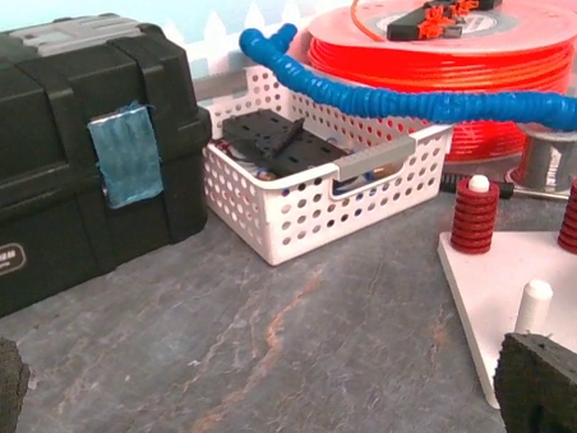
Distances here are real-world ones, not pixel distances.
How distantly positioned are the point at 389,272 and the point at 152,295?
7.67 inches

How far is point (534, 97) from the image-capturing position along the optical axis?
0.445m

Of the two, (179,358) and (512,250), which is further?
(512,250)

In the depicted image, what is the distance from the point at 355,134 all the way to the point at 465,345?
11.18 inches

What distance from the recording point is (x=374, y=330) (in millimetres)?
357

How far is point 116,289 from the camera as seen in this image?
412 millimetres

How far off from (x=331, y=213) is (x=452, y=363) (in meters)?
0.155

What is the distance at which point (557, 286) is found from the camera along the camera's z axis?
0.360m

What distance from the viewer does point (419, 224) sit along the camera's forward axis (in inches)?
18.50

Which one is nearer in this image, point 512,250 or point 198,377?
point 198,377

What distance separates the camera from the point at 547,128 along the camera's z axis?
1.549 feet

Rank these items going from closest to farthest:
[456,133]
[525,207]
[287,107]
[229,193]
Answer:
[229,193] < [525,207] < [456,133] < [287,107]

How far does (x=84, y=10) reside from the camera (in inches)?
20.30

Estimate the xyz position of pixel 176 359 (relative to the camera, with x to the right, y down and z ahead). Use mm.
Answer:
(-78, 99, 342)

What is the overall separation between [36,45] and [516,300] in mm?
408

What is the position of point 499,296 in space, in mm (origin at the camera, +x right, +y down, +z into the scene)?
(148, 56, 357)

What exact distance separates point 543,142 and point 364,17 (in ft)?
0.931

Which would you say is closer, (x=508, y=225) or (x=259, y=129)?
(x=508, y=225)

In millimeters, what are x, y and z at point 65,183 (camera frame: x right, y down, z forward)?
(-163, -24, 354)

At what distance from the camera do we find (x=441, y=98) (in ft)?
1.428

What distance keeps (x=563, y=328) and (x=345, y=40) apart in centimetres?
38.0

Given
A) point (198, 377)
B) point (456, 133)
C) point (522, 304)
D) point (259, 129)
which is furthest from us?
point (259, 129)

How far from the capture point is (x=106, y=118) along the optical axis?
355mm
